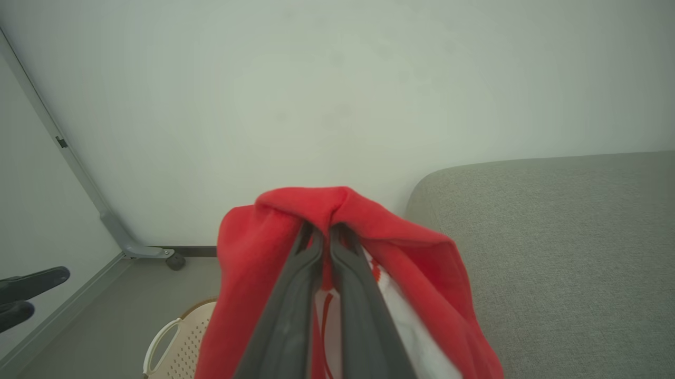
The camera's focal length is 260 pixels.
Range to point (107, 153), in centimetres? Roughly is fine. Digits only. 75
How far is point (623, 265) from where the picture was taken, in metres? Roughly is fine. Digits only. 0.25
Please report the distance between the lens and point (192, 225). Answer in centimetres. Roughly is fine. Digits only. 85
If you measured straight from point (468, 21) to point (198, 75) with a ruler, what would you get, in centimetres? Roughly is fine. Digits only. 58
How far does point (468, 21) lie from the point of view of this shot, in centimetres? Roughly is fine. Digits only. 46
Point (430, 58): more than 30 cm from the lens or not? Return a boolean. true
